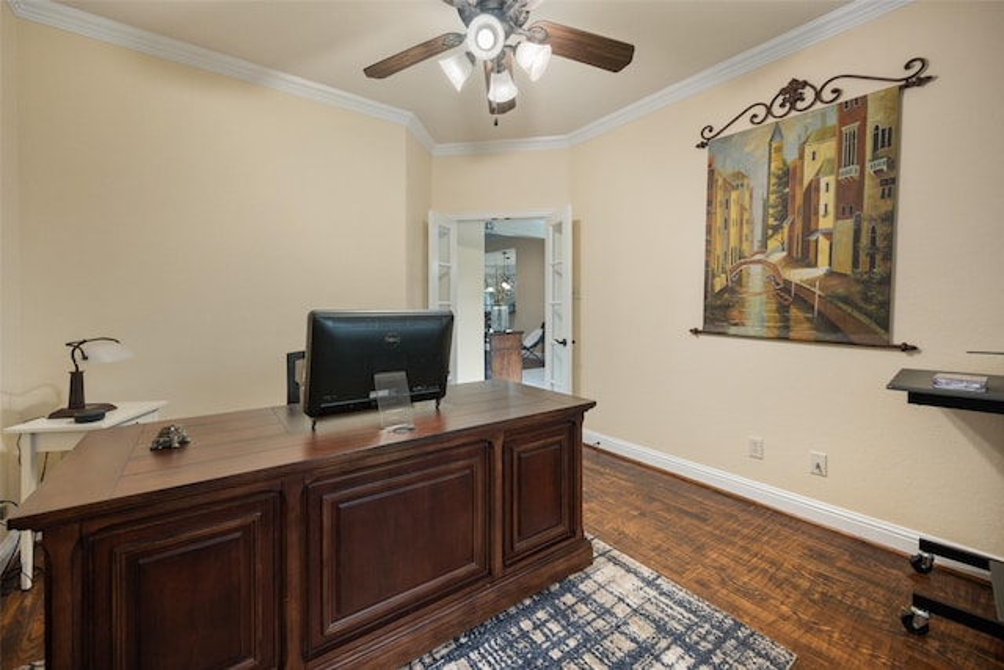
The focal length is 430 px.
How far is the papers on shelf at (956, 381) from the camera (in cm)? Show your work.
Edge pixels: (931, 379), (987, 384)
Actual size ~ 22.2 cm
Size in the image = sqrt((987 - 931)**2 + (384 - 379)**2) = 56 px
Distance = focal length * actual size / size in the image = 430 * 22.2 / 56 = 170.5 cm
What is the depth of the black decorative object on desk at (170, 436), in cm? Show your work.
Edge pixels: (149, 448), (190, 438)
Actual size ~ 13.0 cm
Size in the image = sqrt((190 - 149)**2 + (448 - 438)**2) = 42 px
Distance = focal length * actual size / size in the image = 430 * 13.0 / 42 = 133.1 cm
